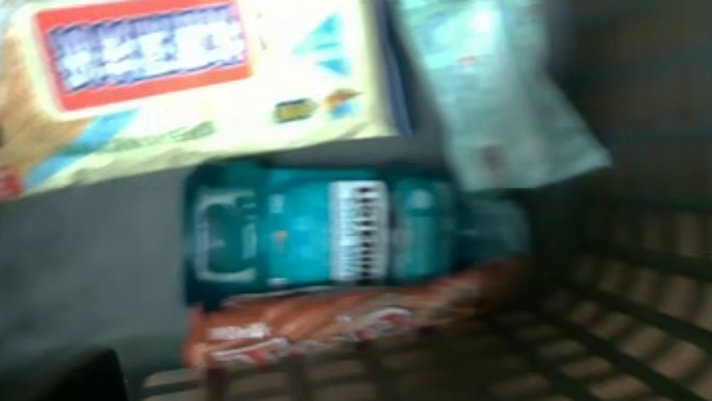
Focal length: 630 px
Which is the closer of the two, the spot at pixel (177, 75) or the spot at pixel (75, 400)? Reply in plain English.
Of the spot at pixel (177, 75) and the spot at pixel (75, 400), the lower depth value goes to the spot at pixel (75, 400).
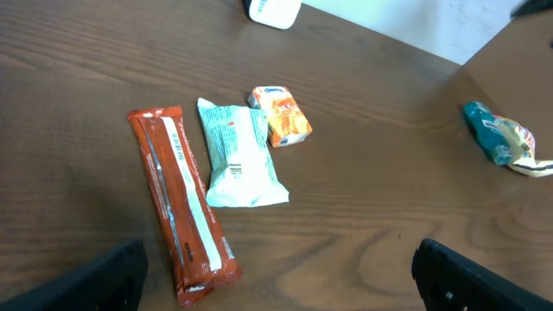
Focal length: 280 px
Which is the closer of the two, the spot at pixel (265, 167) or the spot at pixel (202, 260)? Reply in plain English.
Of the spot at pixel (265, 167) and the spot at pixel (202, 260), the lower depth value goes to the spot at pixel (202, 260).
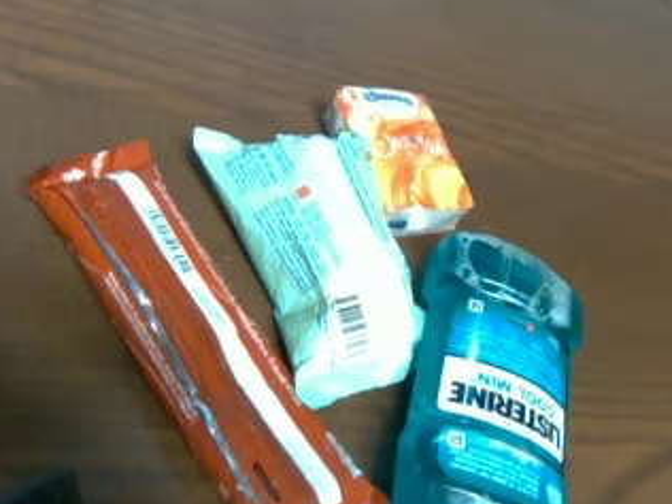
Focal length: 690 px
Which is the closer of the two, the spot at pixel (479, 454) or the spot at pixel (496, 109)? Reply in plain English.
Of the spot at pixel (479, 454) and the spot at pixel (496, 109), the lower depth value goes to the spot at pixel (479, 454).
